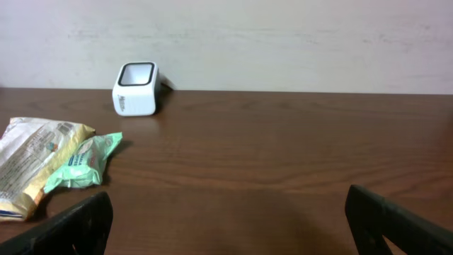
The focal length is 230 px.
Q1. Do you agree or disagree: the gripper isn't to the left of the white barcode scanner in the wrist camera image.
Options: disagree | agree
A1. agree

Q2. If the white barcode scanner were dragged vertically to the bottom of the photo, would the bottom-right quarter contain it?
Options: no | yes
A2. no

Q3. To get closer to the green packet located at (79, 173), which way should the gripper slide sideways in the camera's view, left or right?
Options: right | left
A3. left

Q4. In 'the green packet located at (79, 173) is ___ the camera than the white barcode scanner', which phrase, closer to or farther from, would make the sentence wrong?
Options: closer to | farther from
A4. farther from

Q5. To centre the yellow snack bag located at (39, 141) in a zoomed-in view, which direction should the view window pan, right or left?
Options: right | left
A5. left

